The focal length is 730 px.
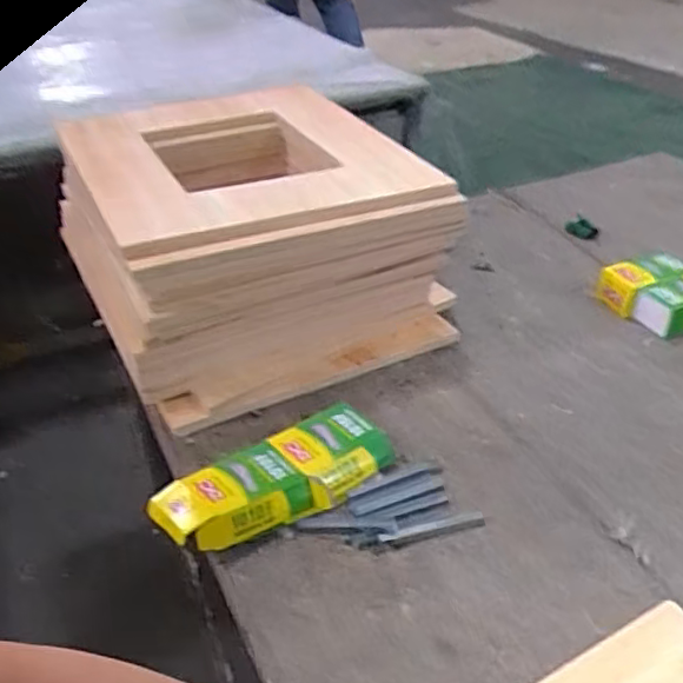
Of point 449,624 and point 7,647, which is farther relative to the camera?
point 449,624

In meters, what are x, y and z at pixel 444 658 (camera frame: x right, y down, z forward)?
(0.088, 0.271, 0.622)

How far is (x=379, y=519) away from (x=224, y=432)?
230 millimetres

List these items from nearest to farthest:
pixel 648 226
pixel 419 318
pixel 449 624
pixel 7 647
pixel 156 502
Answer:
pixel 7 647
pixel 449 624
pixel 156 502
pixel 419 318
pixel 648 226

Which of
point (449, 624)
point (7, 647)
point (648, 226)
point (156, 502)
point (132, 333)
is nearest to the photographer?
point (7, 647)

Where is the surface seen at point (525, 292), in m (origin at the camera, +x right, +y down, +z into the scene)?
(0.271, -0.072, 1.071)

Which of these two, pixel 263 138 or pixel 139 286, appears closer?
pixel 139 286

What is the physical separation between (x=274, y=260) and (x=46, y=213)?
74.2 centimetres

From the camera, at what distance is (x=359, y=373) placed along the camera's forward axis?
36.66 inches

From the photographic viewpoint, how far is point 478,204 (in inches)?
52.63

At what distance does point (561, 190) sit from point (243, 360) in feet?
2.71

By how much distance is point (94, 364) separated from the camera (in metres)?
1.76

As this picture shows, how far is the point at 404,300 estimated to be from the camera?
97.0 centimetres

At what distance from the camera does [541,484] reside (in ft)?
2.57

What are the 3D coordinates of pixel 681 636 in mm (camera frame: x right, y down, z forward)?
(289, 251, 622)

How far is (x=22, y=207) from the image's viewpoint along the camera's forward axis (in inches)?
53.88

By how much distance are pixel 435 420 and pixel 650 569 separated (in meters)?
0.28

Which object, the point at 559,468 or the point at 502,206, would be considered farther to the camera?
the point at 502,206

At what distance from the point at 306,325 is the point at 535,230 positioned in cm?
55.4

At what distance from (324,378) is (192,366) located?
0.17m

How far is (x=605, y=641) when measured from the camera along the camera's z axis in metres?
0.62

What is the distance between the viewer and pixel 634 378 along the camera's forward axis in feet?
3.12

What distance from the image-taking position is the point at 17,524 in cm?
144.7
